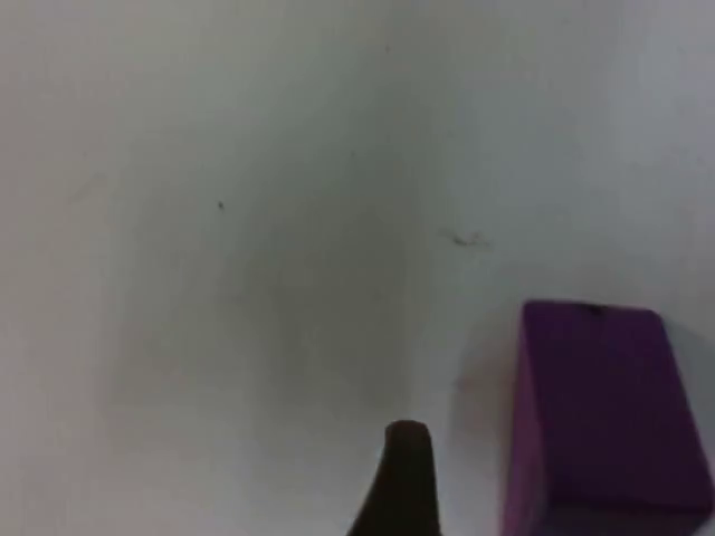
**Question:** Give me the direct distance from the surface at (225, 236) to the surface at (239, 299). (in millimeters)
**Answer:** 13mm

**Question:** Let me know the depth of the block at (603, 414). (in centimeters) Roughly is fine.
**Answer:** 12cm

